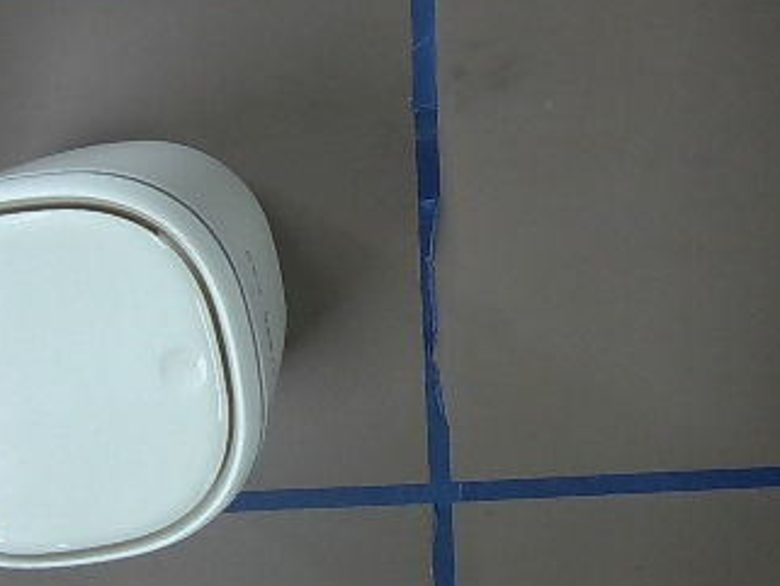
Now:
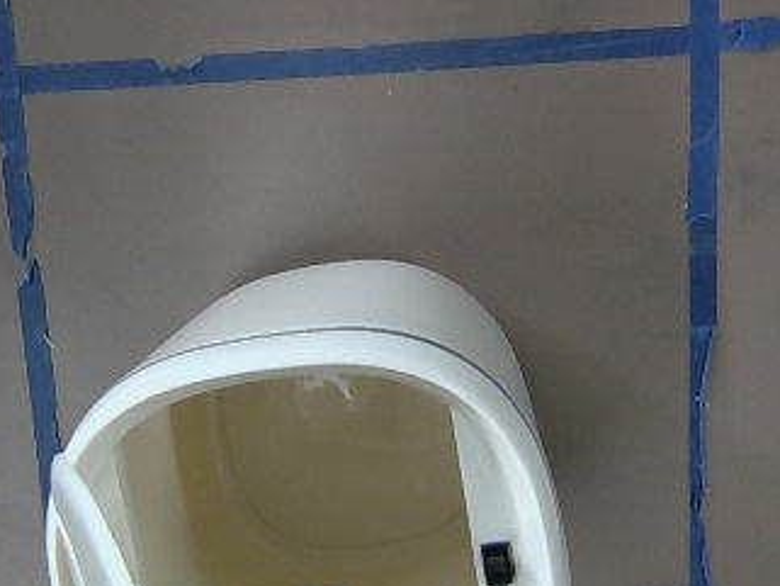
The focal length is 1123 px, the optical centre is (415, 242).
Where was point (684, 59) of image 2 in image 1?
out of view
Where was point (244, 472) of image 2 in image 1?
hidden
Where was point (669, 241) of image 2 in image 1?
[399, 128]
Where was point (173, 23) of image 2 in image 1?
out of view
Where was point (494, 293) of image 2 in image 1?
[256, 172]
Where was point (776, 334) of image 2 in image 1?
[489, 205]
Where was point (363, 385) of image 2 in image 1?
hidden
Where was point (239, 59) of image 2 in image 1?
out of view
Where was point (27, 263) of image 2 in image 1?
out of view
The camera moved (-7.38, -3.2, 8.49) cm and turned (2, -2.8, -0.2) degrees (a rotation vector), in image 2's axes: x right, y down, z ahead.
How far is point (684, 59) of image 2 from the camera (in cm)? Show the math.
In image 1: out of view, so can't triangulate
Depth by eye ≈ 38.7 cm
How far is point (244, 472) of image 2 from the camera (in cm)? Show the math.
In image 1: hidden, so can't triangulate
Depth by eye ≈ 41.6 cm
